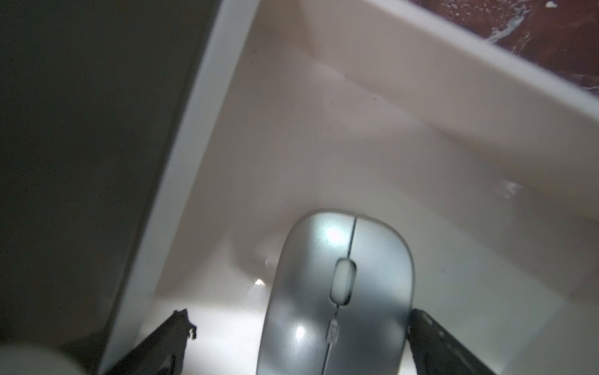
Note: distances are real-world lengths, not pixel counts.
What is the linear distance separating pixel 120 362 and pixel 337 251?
8.0 centimetres

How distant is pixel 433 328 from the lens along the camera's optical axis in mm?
80

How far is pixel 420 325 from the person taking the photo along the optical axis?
0.284 feet

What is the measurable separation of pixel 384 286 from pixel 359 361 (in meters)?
0.030

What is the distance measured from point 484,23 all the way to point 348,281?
0.182 meters

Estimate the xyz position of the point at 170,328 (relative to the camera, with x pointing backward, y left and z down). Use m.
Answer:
(-0.081, 0.046, 0.047)

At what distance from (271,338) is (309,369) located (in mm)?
19

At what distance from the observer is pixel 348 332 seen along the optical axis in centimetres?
9.5

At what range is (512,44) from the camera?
0.153 m

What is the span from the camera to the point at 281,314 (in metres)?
0.100

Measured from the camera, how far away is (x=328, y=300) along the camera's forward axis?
0.098 m

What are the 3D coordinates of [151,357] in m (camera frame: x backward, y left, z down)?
(-0.070, 0.046, 0.049)

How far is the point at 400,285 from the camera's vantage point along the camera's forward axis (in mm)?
97

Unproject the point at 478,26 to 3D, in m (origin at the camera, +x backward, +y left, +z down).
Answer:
(-0.157, -0.120, -0.100)

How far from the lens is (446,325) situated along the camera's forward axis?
123mm

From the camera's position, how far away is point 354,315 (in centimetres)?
9.6

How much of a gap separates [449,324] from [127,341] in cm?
14.6

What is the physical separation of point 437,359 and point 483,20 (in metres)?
0.192
